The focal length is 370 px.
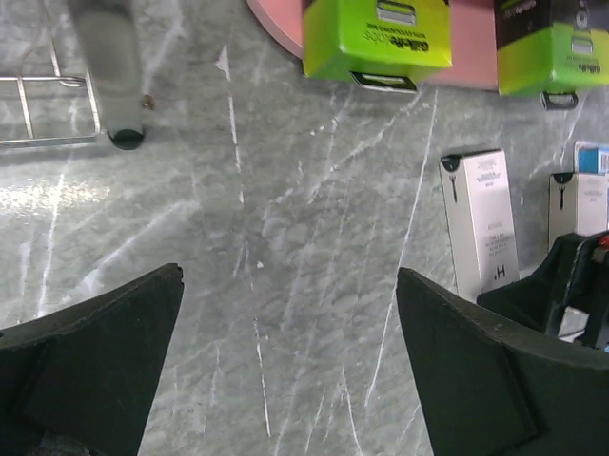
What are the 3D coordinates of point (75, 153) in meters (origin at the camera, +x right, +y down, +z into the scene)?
(-0.153, -0.052, 0.248)

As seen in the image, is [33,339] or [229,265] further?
[229,265]

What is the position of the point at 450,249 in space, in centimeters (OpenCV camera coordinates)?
(15.5, 2.0, 39.2)

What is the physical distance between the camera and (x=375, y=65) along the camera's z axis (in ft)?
0.85

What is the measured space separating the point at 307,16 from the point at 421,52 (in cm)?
8.6

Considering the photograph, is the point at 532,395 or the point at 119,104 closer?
the point at 532,395

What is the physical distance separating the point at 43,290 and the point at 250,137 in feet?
0.59

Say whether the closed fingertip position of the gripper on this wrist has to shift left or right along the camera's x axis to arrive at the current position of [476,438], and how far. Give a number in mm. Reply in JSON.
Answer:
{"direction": "right", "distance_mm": 44}

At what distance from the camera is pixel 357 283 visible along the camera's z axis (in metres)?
0.34

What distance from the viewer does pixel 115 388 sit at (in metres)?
0.10

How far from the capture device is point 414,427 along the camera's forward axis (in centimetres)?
37.8

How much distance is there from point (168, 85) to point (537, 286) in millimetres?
324

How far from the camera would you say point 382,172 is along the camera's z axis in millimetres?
352

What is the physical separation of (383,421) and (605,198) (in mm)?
375

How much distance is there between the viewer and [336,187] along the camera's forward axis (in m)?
0.33

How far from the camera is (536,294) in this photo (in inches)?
11.66

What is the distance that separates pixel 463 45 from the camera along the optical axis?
0.35m

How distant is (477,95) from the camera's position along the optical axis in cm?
40.1

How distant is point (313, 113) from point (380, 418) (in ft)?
0.97

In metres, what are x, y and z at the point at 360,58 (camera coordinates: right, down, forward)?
(0.038, -0.115, 0.247)

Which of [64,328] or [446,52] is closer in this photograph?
[64,328]

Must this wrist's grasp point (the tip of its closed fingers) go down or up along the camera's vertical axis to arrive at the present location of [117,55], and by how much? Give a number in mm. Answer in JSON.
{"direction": "up", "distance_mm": 82}

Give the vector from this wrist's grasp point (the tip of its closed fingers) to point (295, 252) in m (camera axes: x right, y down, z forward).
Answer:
(-0.001, 0.001, 0.168)

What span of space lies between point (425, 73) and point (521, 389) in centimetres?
26.9

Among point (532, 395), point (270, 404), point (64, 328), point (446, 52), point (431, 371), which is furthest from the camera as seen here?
point (270, 404)

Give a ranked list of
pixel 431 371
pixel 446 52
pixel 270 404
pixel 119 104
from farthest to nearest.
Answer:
1. pixel 270 404
2. pixel 446 52
3. pixel 119 104
4. pixel 431 371

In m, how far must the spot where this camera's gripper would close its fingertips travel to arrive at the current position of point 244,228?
0.16
